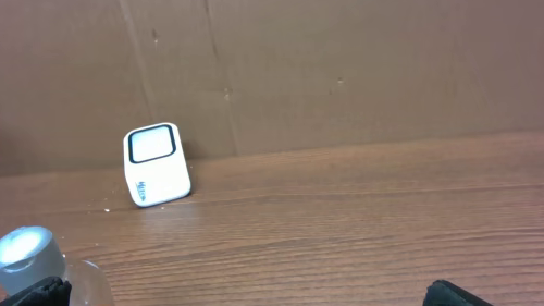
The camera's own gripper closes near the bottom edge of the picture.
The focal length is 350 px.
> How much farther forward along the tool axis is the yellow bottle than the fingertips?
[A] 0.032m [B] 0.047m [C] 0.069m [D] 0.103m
C
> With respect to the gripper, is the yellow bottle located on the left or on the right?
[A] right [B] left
B
